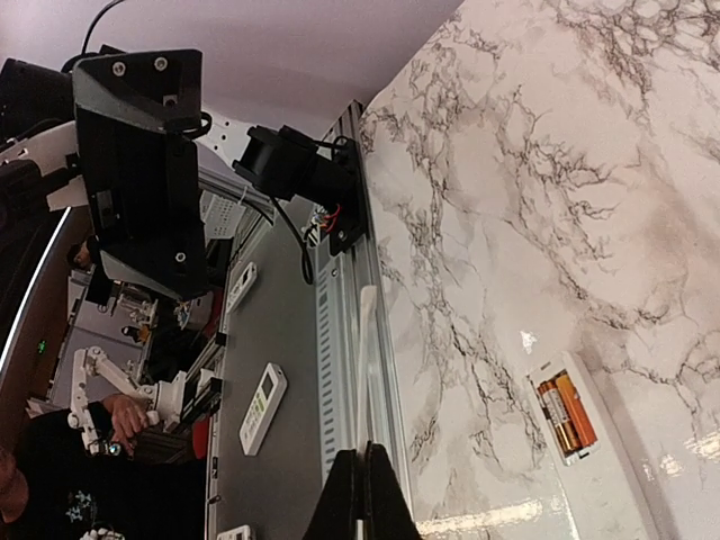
Where along the depth axis is the spot at pixel (525, 107), counting from the camera?
29.8 centimeters
Estimate the real-world distance between the spot at pixel (266, 443) and the spot at pixel (356, 276).
27.0 centimeters
So how far away from us is the spot at pixel (102, 339) in this picture?
313.7 centimeters
What's the depth of the spot at pixel (27, 169) in this frame?
14.2 centimeters
How much deeper does the spot at pixel (266, 443) sit in the image than the spot at pixel (410, 313)?
14.7 centimeters
what is distance between the spot at pixel (44, 276) and the spot at pixel (102, 339)
145.7 centimeters
Between the spot at pixel (27, 169) and the spot at pixel (525, 107), how far is it?
36.4 centimeters
